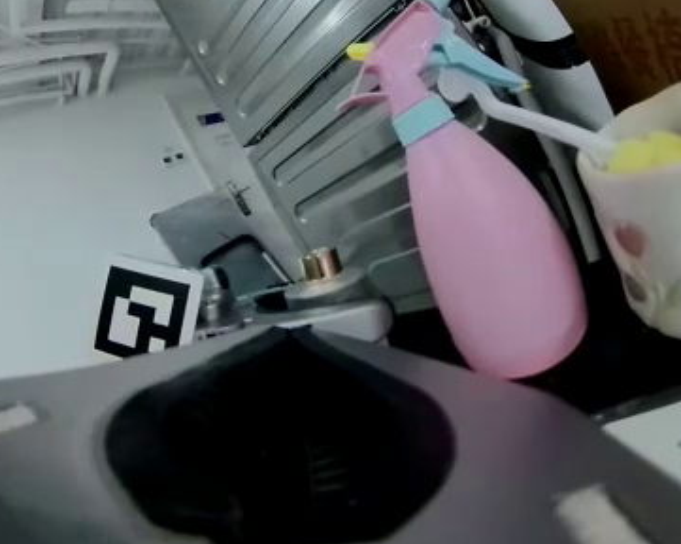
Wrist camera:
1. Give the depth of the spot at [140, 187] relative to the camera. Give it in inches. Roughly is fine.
63 inches
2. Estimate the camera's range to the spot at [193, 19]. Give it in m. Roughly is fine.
0.43 meters
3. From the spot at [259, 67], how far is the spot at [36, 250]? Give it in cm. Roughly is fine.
169 centimeters
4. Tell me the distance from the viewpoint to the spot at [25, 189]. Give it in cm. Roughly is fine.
102 centimeters
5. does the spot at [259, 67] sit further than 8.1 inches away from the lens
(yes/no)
yes
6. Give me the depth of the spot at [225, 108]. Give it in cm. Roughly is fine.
54 centimeters
